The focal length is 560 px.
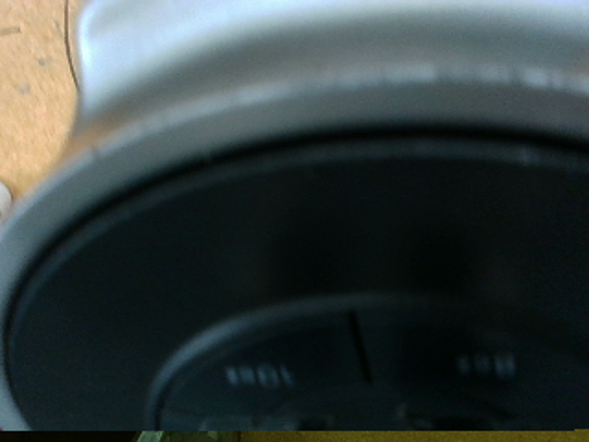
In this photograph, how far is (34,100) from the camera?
1.340ft

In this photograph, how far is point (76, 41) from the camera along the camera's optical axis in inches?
14.83

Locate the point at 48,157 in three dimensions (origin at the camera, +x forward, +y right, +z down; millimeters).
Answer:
(440, -198, -49)

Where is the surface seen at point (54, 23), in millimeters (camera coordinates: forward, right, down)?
(369, -162, -128)

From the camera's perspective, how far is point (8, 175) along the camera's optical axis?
45.7 cm

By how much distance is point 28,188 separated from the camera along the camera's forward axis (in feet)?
1.520

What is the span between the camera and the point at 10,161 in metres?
0.447

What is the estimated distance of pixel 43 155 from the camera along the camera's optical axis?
0.439 metres

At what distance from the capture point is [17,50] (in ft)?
1.263

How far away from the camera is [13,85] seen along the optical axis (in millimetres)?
402

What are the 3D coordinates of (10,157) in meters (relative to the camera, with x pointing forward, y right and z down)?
(0.445, -0.230, -0.049)

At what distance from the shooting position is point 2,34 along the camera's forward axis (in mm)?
378
